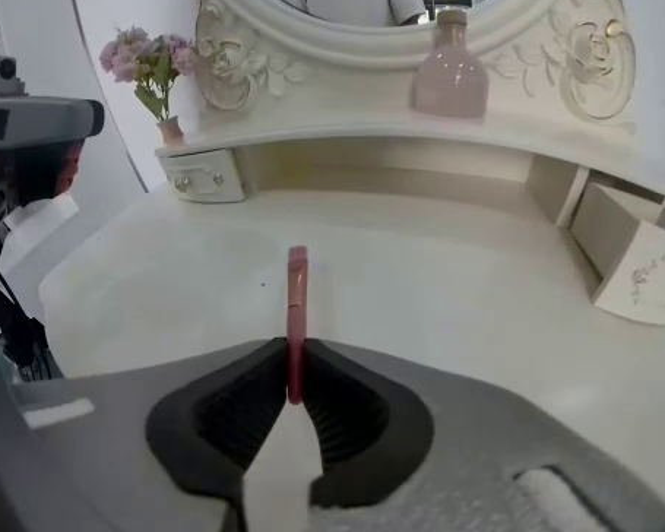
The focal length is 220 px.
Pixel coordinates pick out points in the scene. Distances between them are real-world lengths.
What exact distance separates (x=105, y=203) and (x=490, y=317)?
3.120ft

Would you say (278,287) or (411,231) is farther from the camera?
(411,231)

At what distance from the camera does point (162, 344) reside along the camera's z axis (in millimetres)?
142

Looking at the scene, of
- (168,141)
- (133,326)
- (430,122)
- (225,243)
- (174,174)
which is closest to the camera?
(133,326)

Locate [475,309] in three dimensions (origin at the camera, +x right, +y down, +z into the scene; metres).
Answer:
(0.103, 0.033, 0.151)

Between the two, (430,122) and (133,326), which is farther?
(430,122)

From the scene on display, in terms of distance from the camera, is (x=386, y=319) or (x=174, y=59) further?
(x=174, y=59)

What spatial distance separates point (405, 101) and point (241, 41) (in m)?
0.25

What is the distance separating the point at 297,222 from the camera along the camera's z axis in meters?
0.24

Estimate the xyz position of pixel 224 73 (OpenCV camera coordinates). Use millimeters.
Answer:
(-158, -296, 237)

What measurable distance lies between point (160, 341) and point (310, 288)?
0.13 metres

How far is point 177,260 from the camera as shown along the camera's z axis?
207mm

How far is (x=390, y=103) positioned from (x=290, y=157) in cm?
17.8

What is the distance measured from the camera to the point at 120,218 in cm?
29.8

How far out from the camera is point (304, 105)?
272mm

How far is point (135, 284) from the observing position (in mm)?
185

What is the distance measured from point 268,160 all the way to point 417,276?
263 millimetres

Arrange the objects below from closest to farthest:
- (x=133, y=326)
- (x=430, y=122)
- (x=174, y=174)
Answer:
1. (x=133, y=326)
2. (x=430, y=122)
3. (x=174, y=174)

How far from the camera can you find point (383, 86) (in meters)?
0.23

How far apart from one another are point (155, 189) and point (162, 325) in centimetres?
39.3

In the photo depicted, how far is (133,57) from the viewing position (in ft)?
0.49

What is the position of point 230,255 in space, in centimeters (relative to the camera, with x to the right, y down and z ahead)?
(-10.3, -1.0, 20.8)

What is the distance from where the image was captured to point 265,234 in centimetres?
22.6
